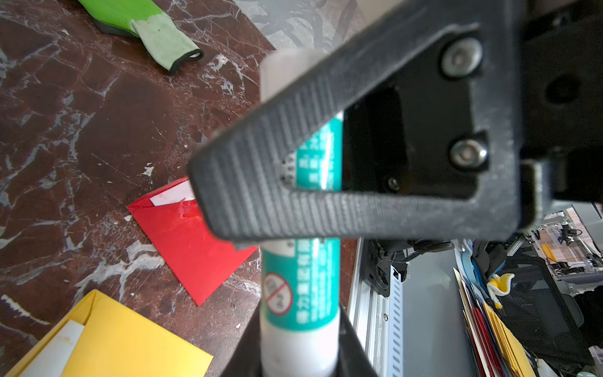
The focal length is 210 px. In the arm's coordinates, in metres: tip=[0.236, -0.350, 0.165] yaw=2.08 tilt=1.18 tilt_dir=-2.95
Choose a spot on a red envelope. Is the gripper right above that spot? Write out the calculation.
Red envelope: pixel (204, 259)
Where the gripper would land: (201, 326)
Error right in the image ≈ -0.012 m
Error up in the image ≈ 0.054 m
Image right, in the arm's axes = (cos(yaw), sin(yaw)) = (cos(2.08), sin(2.08)) = (-0.487, 0.873)
Image up, in the arm's axes = (-sin(yaw), cos(yaw)) = (-0.873, -0.487)
Move = error right * image right + error up * image up = -0.012 * (-0.487, 0.873) + 0.054 * (-0.873, -0.487) = (-0.041, -0.037) m
New position = tip + move = (0.236, -0.350) + (-0.041, -0.037) = (0.195, -0.387) m
Distance to move = sqrt((-0.041)^2 + (-0.037)^2) = 0.055 m
Lined up (within 0.02 m)? 0.055 >= 0.02, so no
